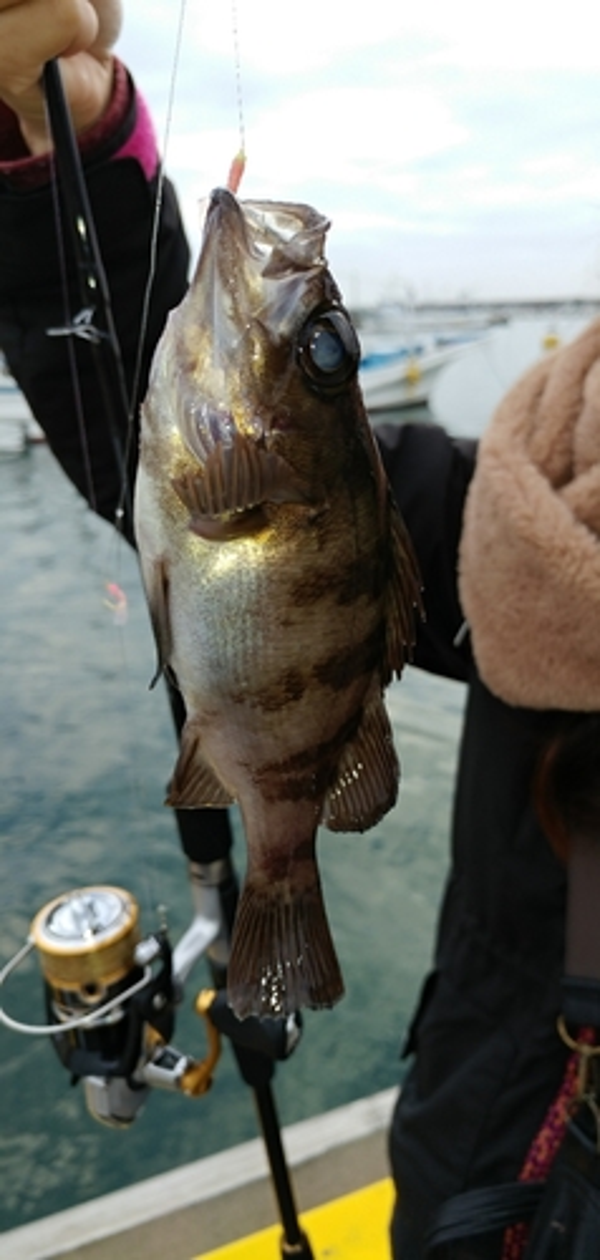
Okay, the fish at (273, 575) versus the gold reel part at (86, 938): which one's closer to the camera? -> The fish.
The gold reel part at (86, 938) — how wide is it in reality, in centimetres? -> 4.8 cm.
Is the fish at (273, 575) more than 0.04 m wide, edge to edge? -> Yep.
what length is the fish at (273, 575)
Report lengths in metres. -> 0.211 m.
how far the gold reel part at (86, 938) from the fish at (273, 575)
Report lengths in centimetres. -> 23.2 cm.
